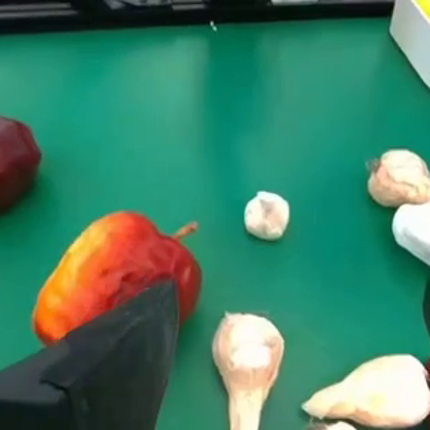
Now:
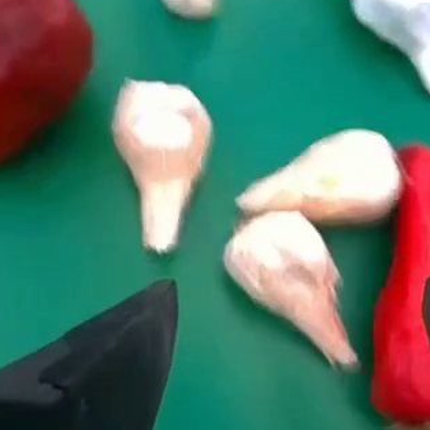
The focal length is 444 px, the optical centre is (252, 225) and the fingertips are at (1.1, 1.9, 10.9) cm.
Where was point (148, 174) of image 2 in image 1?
[237, 384]
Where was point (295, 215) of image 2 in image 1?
[349, 429]
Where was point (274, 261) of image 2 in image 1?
out of view
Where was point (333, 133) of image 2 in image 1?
[379, 356]
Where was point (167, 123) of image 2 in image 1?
[255, 353]
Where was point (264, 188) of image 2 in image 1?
[326, 398]
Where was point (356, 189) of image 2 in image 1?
[397, 411]
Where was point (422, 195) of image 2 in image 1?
out of view
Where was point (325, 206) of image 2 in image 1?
[372, 418]
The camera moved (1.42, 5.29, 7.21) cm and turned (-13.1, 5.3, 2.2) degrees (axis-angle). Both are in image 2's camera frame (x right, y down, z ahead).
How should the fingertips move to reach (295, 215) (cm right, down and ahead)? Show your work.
In image 1: (349, 429)
Lens distortion: small
With the camera's turn undone = (349, 429) rotated by (13.1, -5.3, -2.2) degrees = (306, 311)
Disparity in y = 311 - 215 = 96 px
Pixels from centre = 311 - 225 = 86 px
Depth = (focal length * move down - pixels from centre * move ahead) / disparity = (444 * 5.29 - 86 * 7.21) / 96 = (2348.76 - 620.06) / 96 = 1728.7 / 96 = 18.0 cm
Right of the camera = (x - centre x) * depth / focal length = (295 - 252) * 18.0 / 444 = 1.7 cm
Down from the camera = (y - centre y) * depth / focal length = (215 - 225) * 18.0 / 444 = -0.4 cm
Offset = (right, down, depth) - fingertips = (1.7, -0.4, 18.0) - (1.1, 1.9, 10.9) = (0.6, -2.3, 7.1) cm
Between the fingers? no
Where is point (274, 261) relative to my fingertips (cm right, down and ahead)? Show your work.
In image 1: out of view, so can't triangulate
Estimated depth ≈ 16.7 cm
Right of the camera = (x - centre x) * depth / focal length = (274 - 252) * 16.7 / 444 = 0.8 cm
Down from the camera = (y - centre y) * depth / focal length = (261 - 225) * 16.7 / 444 = 1.4 cm
Offset = (right, down, depth) - fingertips = (0.8, 1.4, 16.7) - (1.1, 1.9, 10.9) = (-0.3, -0.5, 5.8) cm
Between the fingers? no
